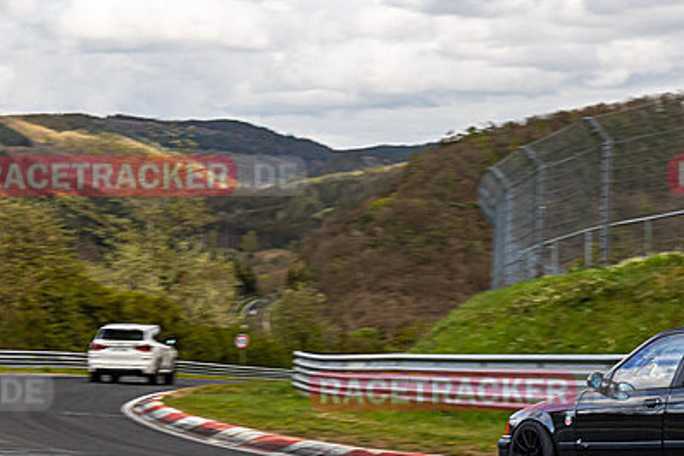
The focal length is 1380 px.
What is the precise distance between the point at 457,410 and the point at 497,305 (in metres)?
5.36

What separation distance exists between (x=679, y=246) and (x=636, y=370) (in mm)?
11497

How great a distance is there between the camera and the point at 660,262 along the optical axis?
852 inches

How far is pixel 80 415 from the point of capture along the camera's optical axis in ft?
75.5

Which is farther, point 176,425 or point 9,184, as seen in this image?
point 9,184

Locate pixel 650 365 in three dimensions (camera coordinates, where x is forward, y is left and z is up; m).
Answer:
(10.59, -2.39, -1.07)

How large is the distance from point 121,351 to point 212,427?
64.2 ft

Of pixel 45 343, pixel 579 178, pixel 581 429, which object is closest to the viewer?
pixel 581 429

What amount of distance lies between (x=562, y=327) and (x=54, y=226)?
49407 millimetres

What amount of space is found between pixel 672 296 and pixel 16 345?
4615 cm

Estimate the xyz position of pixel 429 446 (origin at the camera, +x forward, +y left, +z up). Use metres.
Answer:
(15.22, -0.97, -2.41)

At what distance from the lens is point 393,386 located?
22.4 meters

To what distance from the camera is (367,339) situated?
67.1 m

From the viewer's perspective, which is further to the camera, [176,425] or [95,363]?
[95,363]

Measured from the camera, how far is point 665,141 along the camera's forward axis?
67.1ft

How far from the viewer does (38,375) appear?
42.0 m

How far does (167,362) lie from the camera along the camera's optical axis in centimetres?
4010

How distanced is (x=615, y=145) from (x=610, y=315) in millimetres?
2822

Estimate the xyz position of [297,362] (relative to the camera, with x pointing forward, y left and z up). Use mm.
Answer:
(28932, 915, -2785)

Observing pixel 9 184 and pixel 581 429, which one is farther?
pixel 9 184

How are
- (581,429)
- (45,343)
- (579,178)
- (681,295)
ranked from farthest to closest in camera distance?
(45,343), (579,178), (681,295), (581,429)

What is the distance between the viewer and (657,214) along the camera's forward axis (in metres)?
22.0

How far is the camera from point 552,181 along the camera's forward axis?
24801 millimetres
